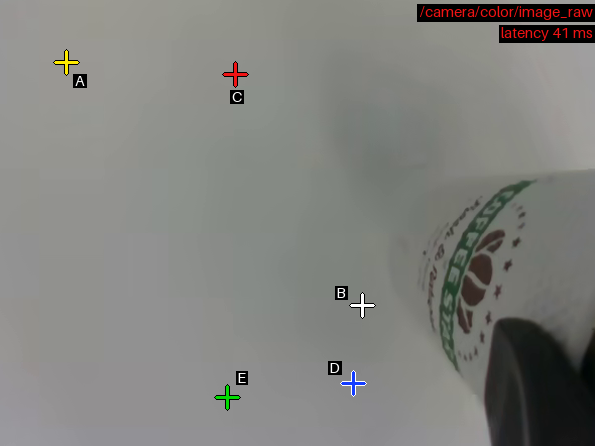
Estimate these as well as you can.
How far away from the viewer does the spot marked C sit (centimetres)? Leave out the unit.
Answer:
31.5
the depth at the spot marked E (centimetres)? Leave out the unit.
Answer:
33.0
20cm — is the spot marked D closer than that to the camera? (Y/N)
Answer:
N.
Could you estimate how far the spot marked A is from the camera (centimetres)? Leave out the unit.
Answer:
31.8
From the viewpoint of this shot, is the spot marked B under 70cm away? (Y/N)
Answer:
Y.
